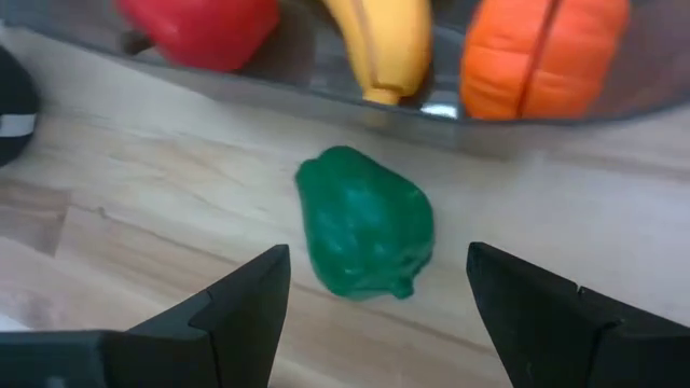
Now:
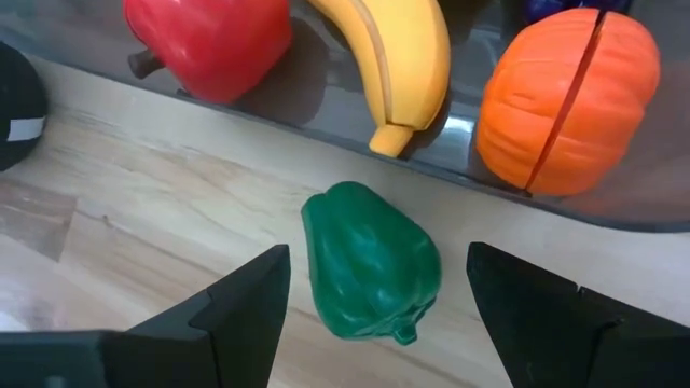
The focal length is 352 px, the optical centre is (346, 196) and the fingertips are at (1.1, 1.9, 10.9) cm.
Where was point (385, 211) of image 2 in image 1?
[377, 169]
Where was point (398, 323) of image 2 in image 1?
[394, 275]
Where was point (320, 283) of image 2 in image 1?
[317, 238]
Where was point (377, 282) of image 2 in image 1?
[372, 235]
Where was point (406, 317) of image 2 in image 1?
[402, 269]
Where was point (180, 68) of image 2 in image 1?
[171, 44]
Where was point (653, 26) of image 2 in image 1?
out of view
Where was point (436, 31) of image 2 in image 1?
out of view
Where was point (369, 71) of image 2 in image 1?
[353, 37]
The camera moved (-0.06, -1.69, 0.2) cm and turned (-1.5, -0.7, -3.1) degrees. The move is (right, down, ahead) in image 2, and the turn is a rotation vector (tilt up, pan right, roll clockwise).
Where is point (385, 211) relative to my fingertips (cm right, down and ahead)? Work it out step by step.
Same point in image 1: (377, 169)
Lens distortion: small
Without the rotation = (377, 169) rotated by (1.5, 0.7, 3.1) degrees = (383, 162)
Parallax in y = 162 - 211 = -49 px
Pixels from centre = 162 - 196 = -34 px
Depth = (focal length · move down - pixels from centre · move ahead) / parallax = (352 · (-1.69) - (-34) · 0.2) / (-49) = (-594.88 - (-6.8)) / (-49) = -588.08 / (-49) = 12.0 cm
Right of the camera = (x - centre x) · depth / focal length = (385 - 346) · 12.0 / 352 = 1.3 cm
Down from the camera = (y - centre y) · depth / focal length = (211 - 196) · 12.0 / 352 = 0.5 cm
Offset = (right, down, depth) - fingertips = (1.3, 0.5, 12.0) - (1.1, 1.9, 10.9) = (0.2, -1.4, 1.1) cm
Is that point where the fingertips would close? maybe
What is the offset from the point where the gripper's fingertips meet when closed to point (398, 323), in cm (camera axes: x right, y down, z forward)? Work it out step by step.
Same point in image 1: (394, 275)
Lens distortion: small
Without the rotation = (394, 275) rotated by (1.5, 0.7, 3.1) degrees = (394, 268)
Parallax in y = 268 - 323 = -55 px
Pixels from centre = 268 - 196 = 72 px
Depth = (focal length · move down - pixels from centre · move ahead) / parallax = (352 · (-1.69) - 72 · 0.2) / (-55) = (-594.88 - 14.4) / (-55) = -609.28 / (-55) = 11.1 cm
Right of the camera = (x - centre x) · depth / focal length = (398 - 346) · 11.1 / 352 = 1.6 cm
Down from the camera = (y - centre y) · depth / focal length = (323 - 196) · 11.1 / 352 = 4.0 cm
Offset = (right, down, depth) - fingertips = (1.6, 4.0, 11.1) - (1.1, 1.9, 10.9) = (0.5, 2.1, 0.2) cm
Is that point where the fingertips would close? no
